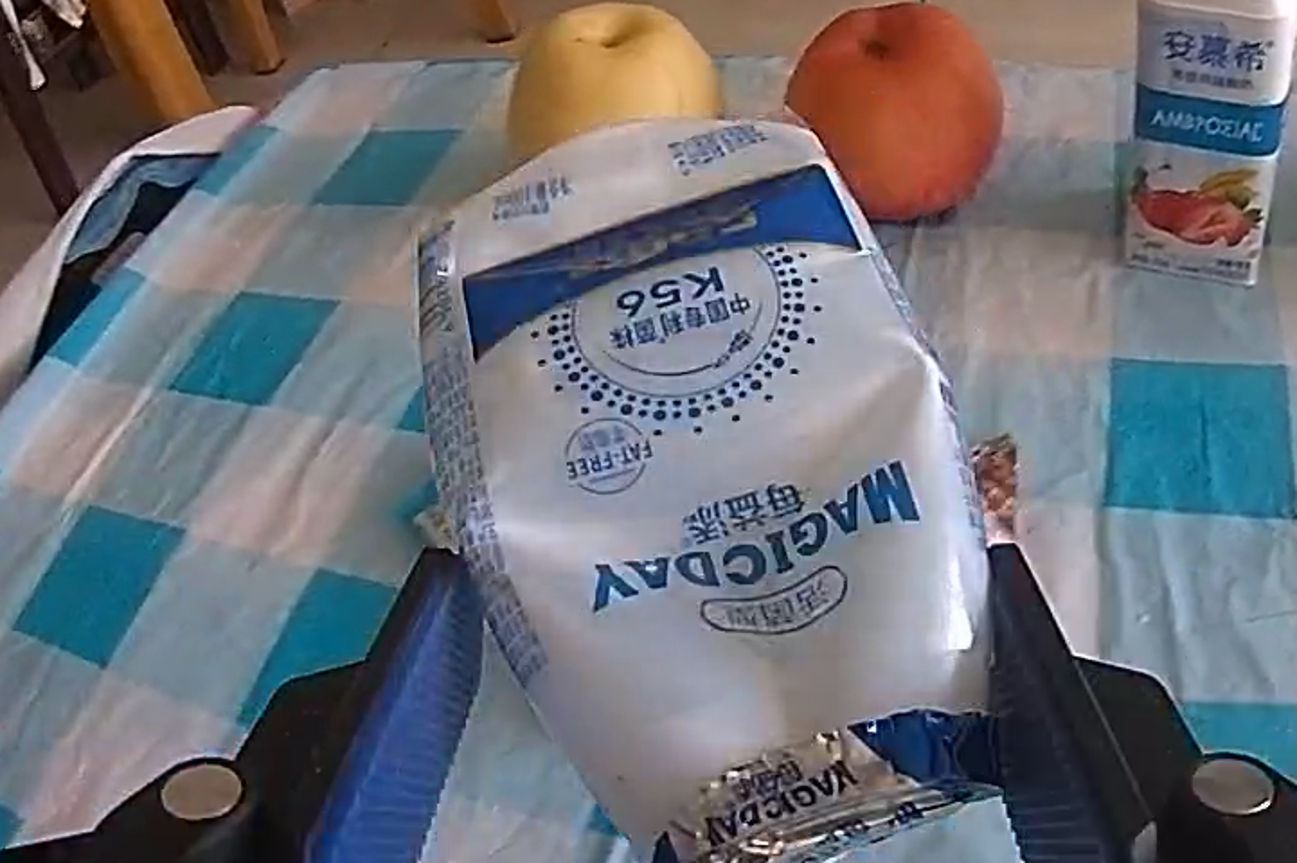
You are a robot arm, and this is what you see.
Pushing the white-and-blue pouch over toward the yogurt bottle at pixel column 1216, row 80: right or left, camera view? Right.
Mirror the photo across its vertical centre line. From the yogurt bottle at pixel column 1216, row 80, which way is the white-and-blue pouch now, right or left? Right.
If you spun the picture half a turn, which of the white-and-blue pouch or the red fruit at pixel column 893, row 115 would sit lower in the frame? The red fruit.
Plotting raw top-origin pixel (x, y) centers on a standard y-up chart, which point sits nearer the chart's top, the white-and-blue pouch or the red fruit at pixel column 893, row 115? The white-and-blue pouch.
